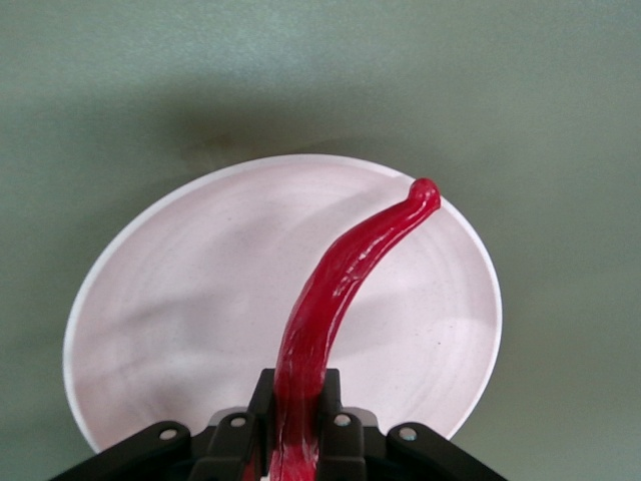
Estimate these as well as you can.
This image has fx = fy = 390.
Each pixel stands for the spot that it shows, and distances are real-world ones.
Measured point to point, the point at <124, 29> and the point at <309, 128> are 7.8 cm apart.
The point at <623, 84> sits 19.0 cm from the camera.
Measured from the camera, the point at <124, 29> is 14.2 cm away.
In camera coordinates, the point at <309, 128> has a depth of 16.8 cm.
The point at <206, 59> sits 15.1 cm from the camera.
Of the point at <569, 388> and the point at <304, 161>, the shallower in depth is the point at <304, 161>.
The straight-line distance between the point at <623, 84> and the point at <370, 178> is 14.2 cm.
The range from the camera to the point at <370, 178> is 15.9 cm.
